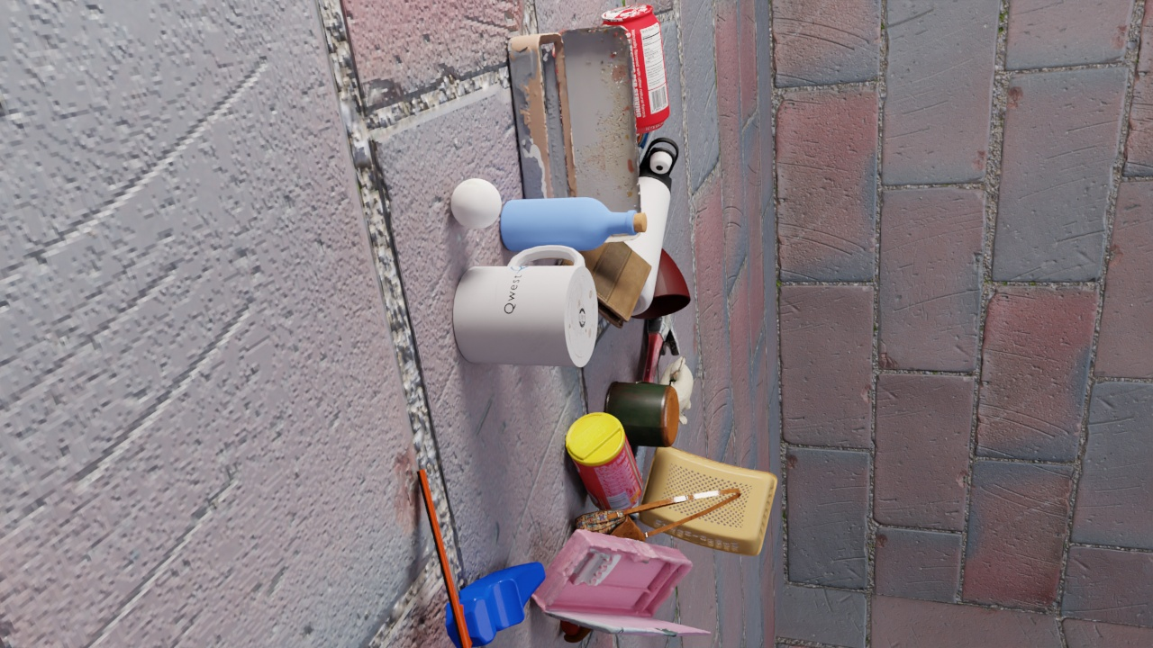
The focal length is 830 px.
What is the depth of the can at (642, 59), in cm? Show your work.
Edge pixels: (621, 7), (659, 127)
Real size ~ 15.7 cm
Apparent size = sqrt((659 - 621)**2 + (127 - 7)**2) = 126 px
Distance from the camera = focal length * real size / apparent size = 830 * 15.7 / 126 = 103.4 cm
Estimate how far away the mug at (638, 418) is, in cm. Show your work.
Edge pixels: (603, 411), (679, 411)
Real size ~ 10.1 cm
Apparent size = 679 - 603 = 76 px
Distance from the camera = focal length * real size / apparent size = 830 * 10.1 / 76 = 110.3 cm
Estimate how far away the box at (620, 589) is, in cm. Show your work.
Edge pixels: (532, 598), (708, 631)
Real size ~ 19.3 cm
Apparent size = sqrt((708 - 532)**2 + (631 - 598)**2) = 179 px
Distance from the camera = focal length * real size / apparent size = 830 * 19.3 / 179 = 89.5 cm
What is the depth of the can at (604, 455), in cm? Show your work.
Edge pixels: (585, 414), (621, 509)
Real size ~ 11.8 cm
Apparent size = sqrt((621 - 585)**2 + (509 - 414)**2) = 102 px
Distance from the camera = focal length * real size / apparent size = 830 * 11.8 / 102 = 96.0 cm
